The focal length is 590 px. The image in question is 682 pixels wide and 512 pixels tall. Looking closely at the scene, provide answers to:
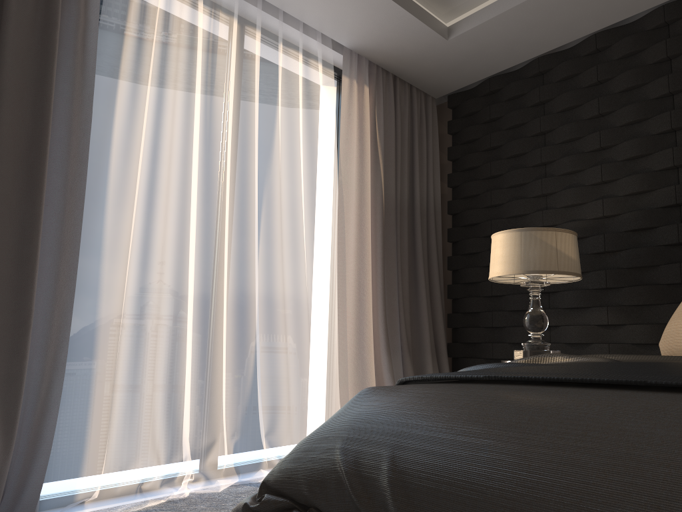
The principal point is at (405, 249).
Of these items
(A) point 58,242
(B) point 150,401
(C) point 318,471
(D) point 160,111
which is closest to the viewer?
(C) point 318,471

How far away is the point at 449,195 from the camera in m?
4.29

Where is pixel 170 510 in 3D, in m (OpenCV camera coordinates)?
(-0.95, 1.05, 2.37)

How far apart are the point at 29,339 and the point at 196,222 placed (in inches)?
37.9

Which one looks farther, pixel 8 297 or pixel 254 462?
pixel 254 462

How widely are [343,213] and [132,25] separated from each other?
1457mm

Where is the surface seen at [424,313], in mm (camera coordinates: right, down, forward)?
(124, 413, 3818)

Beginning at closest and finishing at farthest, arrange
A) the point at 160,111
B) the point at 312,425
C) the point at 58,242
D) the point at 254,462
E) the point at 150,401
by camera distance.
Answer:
the point at 58,242 → the point at 150,401 → the point at 160,111 → the point at 254,462 → the point at 312,425

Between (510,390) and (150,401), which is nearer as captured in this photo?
(510,390)

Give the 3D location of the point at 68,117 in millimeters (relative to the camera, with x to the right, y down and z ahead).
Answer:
(-1307, -516, 2273)

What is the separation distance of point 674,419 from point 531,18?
2.91 metres

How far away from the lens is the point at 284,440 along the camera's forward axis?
3032mm

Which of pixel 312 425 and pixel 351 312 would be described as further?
pixel 351 312

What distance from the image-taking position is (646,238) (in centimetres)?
309

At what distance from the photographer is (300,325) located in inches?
126

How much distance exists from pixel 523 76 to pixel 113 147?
2.52m

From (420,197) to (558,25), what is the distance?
4.67 ft

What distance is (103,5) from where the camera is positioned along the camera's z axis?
2495 millimetres

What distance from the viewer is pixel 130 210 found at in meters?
2.48

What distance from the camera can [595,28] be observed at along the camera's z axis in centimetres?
339

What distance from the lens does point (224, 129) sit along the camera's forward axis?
287 cm

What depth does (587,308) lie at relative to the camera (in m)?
3.29

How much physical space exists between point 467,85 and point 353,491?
11.3ft
